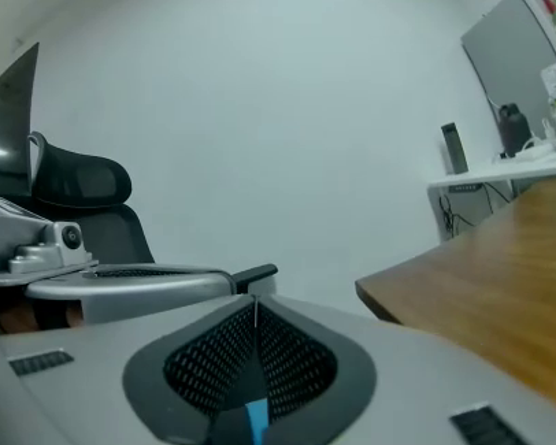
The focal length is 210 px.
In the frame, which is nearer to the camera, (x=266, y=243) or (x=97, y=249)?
(x=97, y=249)

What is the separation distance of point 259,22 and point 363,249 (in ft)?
3.648

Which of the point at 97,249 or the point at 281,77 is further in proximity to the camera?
the point at 281,77

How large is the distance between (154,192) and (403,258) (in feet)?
3.529

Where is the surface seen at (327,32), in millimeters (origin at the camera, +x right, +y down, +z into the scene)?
(254, -859, 699)

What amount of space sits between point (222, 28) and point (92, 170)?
2.782 feet

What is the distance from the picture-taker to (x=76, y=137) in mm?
692

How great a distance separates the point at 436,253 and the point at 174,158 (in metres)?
0.856

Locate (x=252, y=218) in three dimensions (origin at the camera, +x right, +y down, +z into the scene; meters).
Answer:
(-0.095, -0.014, 0.772)

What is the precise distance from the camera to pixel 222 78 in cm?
70.6

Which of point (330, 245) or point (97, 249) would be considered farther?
point (330, 245)

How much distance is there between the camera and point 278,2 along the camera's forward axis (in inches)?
26.19

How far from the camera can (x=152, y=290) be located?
0.275ft

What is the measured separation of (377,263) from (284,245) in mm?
393

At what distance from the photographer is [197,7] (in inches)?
25.44

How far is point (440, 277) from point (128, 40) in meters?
1.454

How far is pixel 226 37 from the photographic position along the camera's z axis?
68.1cm

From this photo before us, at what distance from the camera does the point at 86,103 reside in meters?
0.675

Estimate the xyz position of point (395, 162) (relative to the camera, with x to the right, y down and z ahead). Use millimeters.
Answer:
(494, -237, 781)

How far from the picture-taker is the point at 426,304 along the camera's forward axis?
0.190 meters

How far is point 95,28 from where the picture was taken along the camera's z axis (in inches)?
23.90
